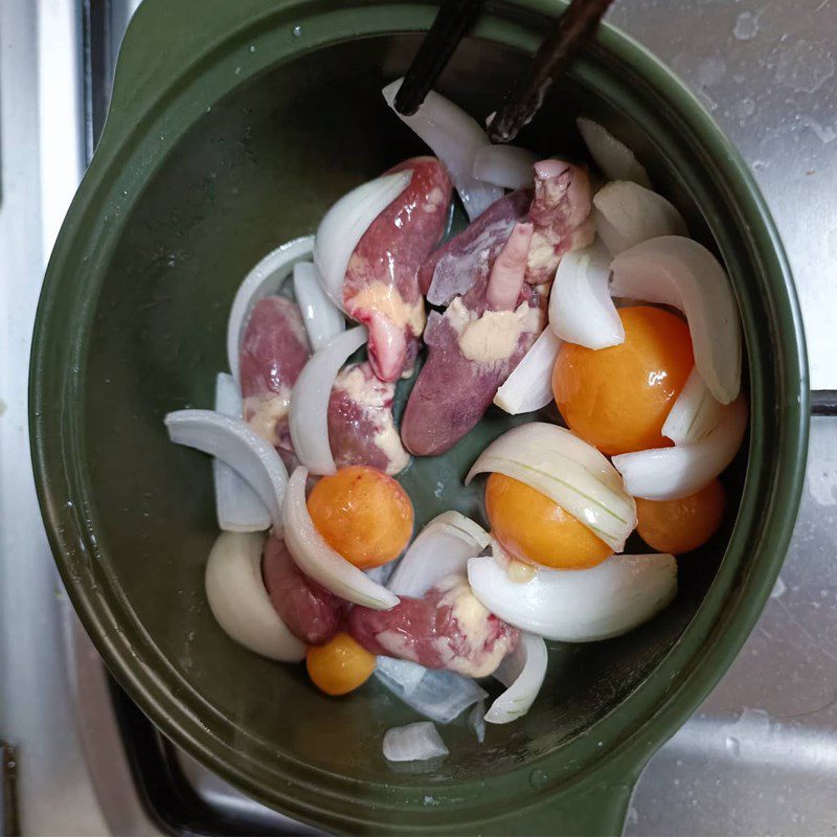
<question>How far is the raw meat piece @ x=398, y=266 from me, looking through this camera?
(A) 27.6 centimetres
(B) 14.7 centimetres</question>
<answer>A</answer>
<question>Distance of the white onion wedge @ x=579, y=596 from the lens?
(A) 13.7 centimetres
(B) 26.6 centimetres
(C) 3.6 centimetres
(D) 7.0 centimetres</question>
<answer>B</answer>
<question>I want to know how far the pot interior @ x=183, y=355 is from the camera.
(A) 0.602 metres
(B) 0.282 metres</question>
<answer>B</answer>
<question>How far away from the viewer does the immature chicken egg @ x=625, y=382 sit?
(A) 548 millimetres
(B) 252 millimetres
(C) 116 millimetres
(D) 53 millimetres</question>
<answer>B</answer>
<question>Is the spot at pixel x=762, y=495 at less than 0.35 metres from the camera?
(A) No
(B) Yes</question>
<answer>B</answer>
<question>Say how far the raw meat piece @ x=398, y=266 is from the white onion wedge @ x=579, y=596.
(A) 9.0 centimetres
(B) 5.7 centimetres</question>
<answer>A</answer>
